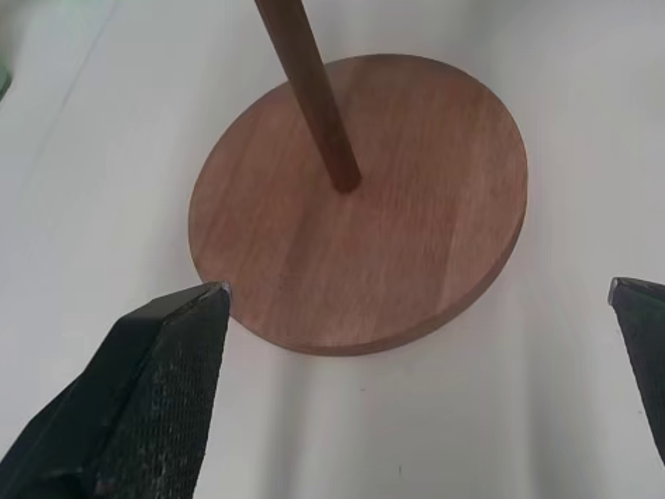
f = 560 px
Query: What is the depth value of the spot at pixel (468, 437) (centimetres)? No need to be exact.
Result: 17 centimetres
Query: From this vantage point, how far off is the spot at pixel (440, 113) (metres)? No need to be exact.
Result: 0.22 metres
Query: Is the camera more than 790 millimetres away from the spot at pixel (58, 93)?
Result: no
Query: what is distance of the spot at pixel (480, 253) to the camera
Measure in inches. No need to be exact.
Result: 7 inches
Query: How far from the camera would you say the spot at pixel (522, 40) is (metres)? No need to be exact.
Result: 0.24 metres
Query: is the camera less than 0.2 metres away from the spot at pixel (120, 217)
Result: no
